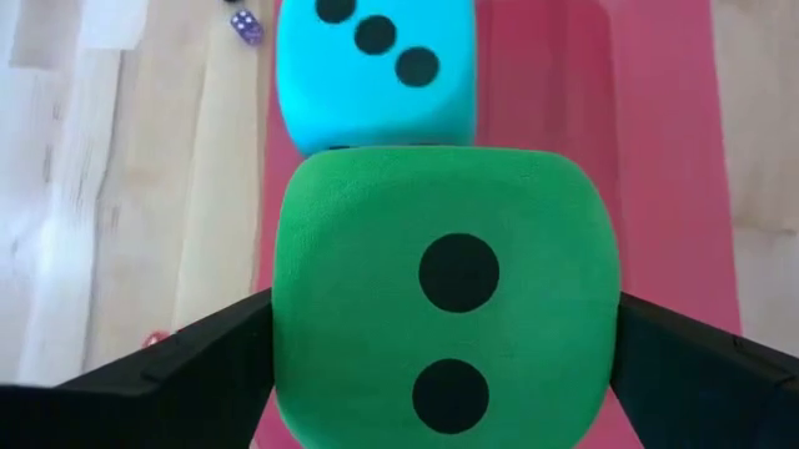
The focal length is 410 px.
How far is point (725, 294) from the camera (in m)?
0.212
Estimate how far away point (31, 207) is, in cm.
24.4
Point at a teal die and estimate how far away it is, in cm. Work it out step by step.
Pixel: (376, 67)
Opposite edges: (276, 77), (475, 77)
Span in the image = 475 - 276 = 199 px
Physical span ≈ 7.8 cm
Depth = focal length · physical span / span in the image = 410 · 7.8 / 199 = 16.1 cm
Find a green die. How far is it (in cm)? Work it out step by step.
Pixel: (445, 291)
Opposite edges: (272, 298), (617, 298)
Span in the image = 617 - 272 = 345 px
Physical span ≈ 7.5 cm
Depth = focal length · physical span / span in the image = 410 · 7.5 / 345 = 8.9 cm
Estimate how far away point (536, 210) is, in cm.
8.5
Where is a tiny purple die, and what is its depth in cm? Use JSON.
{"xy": [245, 24], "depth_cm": 24.1}
